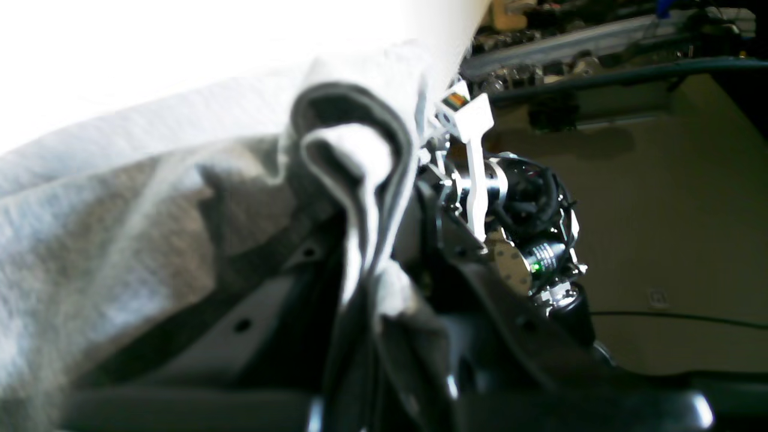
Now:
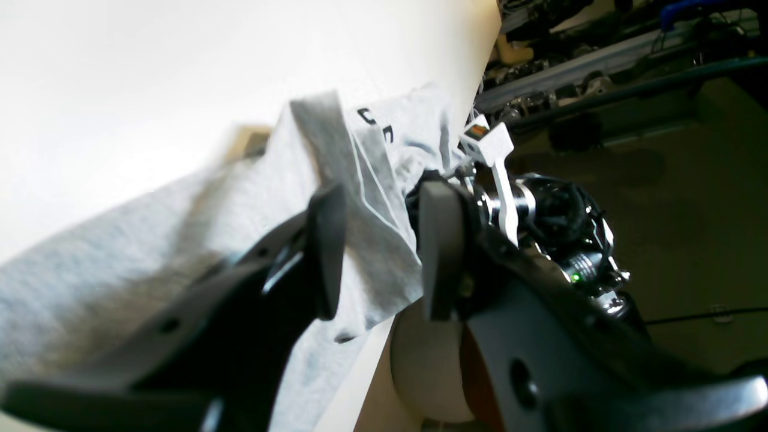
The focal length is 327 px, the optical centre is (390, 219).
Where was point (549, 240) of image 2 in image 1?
[516, 227]
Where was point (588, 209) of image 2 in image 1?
[559, 198]
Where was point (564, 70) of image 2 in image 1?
[555, 45]
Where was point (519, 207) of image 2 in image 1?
[490, 190]
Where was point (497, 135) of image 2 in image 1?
[476, 109]
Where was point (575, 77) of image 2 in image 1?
[564, 54]
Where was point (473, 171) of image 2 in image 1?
[445, 146]
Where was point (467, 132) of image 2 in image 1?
[444, 100]
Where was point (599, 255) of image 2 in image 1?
[561, 246]
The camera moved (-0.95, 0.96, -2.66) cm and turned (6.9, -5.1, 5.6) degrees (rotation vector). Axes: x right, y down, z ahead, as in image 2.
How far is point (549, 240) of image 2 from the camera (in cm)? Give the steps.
In image 1: (516, 227)
Lens distortion: small
Corrected for the turn = (516, 227) rotated by (-6.9, 5.1, -5.6) degrees = (554, 253)
Disparity in y = 253 - 240 = 13 px
Pixels from centre = 253 - 219 = 34 px
Depth = (focal length * move down - pixels from centre * move ahead) / disparity = (327 * 0.96 - 34 * (-2.66)) / 13 = (313.92 - (-90.44)) / 13 = 404.36 / 13 = 31.1 cm
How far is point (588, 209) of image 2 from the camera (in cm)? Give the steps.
In image 1: (559, 198)
Lens distortion: small
Corrected for the turn = (559, 198) rotated by (-6.9, 5.1, -5.6) degrees = (596, 219)
Disparity in y = 219 - 209 = 10 px
Pixels from centre = 219 - 219 = 0 px
Depth = (focal length * move down - pixels from centre * move ahead) / disparity = (327 * 0.96 - 0 * (-2.66)) / 10 = (313.92 - 0) / 10 = 313.92 / 10 = 31.4 cm
